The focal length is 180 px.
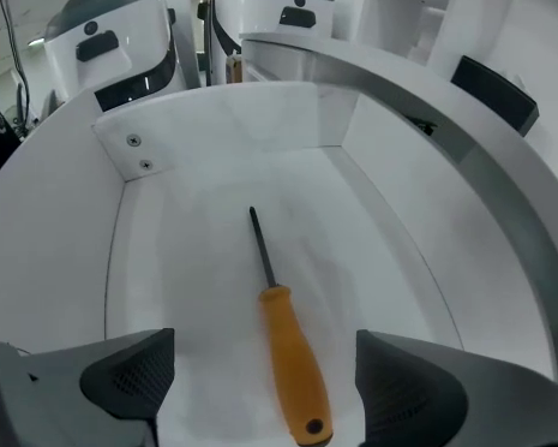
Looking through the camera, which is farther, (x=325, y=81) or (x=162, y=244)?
(x=325, y=81)

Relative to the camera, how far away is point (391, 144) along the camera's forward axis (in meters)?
0.162

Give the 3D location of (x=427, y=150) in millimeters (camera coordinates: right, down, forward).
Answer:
(128, -65, 129)

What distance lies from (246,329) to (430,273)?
0.572 feet

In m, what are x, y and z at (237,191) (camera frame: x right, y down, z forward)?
(-0.040, -0.031, 0.170)

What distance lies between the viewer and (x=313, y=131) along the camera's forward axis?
0.199 metres

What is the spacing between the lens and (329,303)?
0.124 meters

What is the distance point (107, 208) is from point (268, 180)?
0.528 ft

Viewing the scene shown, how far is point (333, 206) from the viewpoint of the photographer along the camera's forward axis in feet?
0.566

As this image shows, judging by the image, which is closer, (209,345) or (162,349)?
(162,349)

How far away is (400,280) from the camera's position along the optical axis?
138 mm

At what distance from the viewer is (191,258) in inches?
5.17

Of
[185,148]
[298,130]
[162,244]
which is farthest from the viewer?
[298,130]

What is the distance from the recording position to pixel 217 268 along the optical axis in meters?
0.130

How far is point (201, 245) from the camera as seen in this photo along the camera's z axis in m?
0.138

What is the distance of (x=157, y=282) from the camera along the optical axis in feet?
0.387

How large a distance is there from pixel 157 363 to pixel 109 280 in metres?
0.109

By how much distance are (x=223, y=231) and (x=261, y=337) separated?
88 millimetres

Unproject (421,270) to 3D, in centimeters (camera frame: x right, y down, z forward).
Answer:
(13.6, 4.2, 14.4)

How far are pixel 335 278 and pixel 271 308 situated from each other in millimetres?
57

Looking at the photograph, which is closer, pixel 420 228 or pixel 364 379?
pixel 364 379

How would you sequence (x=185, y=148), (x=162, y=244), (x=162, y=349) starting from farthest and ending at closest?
(x=185, y=148) → (x=162, y=244) → (x=162, y=349)

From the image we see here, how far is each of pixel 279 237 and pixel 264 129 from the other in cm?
11.5
